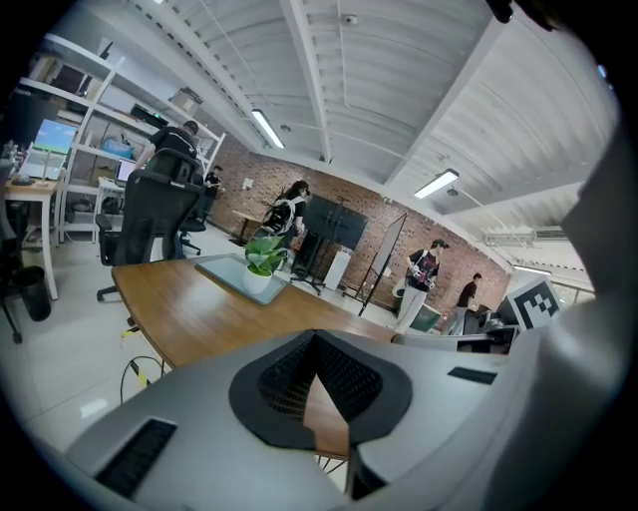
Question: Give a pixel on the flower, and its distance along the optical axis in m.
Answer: (264, 262), 0.50 metres

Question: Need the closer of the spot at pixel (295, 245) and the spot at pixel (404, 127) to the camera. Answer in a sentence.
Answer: The spot at pixel (295, 245) and the spot at pixel (404, 127) differ in depth, and the closer of them is the spot at pixel (404, 127).

